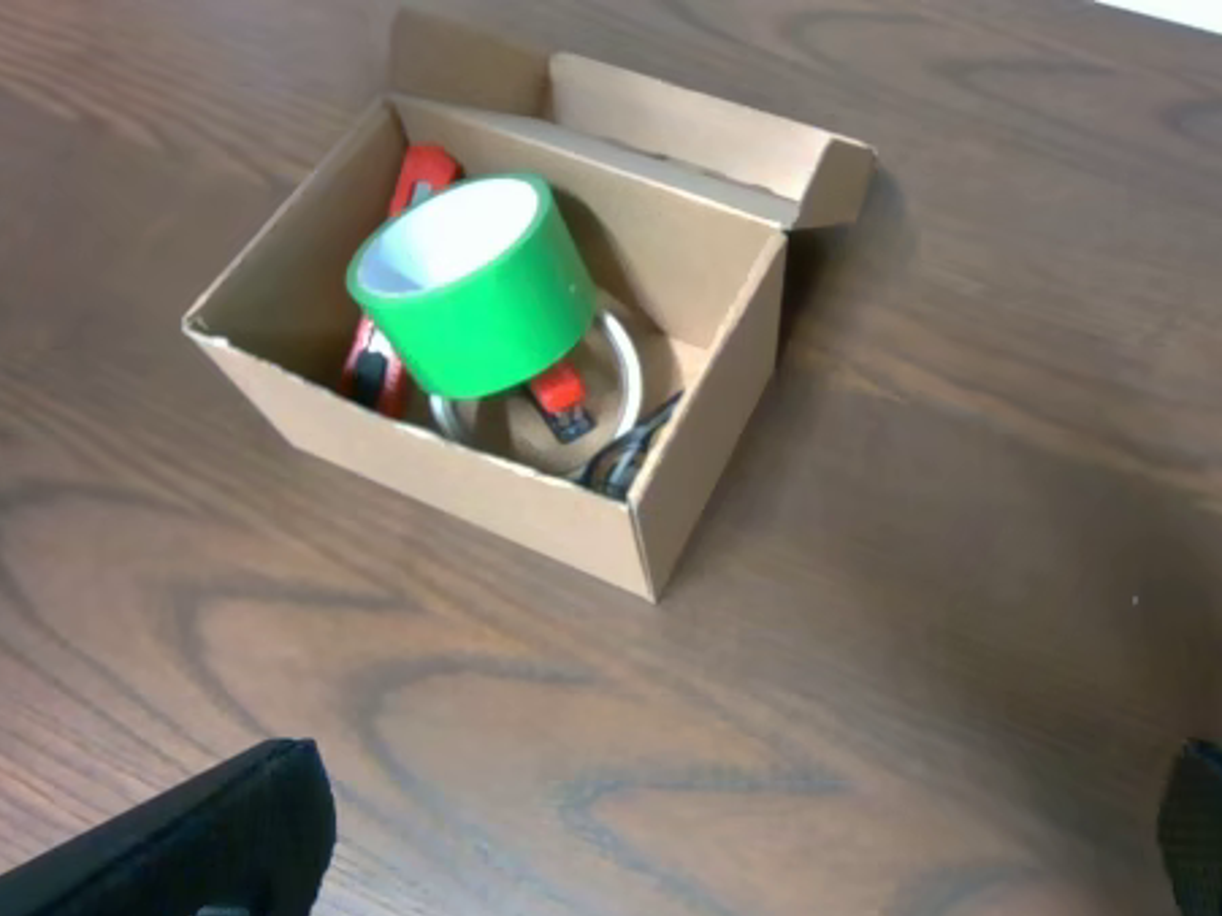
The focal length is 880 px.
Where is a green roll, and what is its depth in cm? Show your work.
Pixel: (467, 280)
Edges: (387, 337), (574, 238)
Span in the image = √((574 - 387)² + (337 - 238)²) = 212 px
Actual span ≈ 8.2 cm
Distance = focal length · actual span / span in the image = 880 · 8.2 / 212 = 34.0 cm
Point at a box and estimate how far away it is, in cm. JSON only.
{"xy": [684, 174], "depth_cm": 36.6}
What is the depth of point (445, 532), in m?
0.397
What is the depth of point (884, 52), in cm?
54.7
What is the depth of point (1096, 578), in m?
0.390
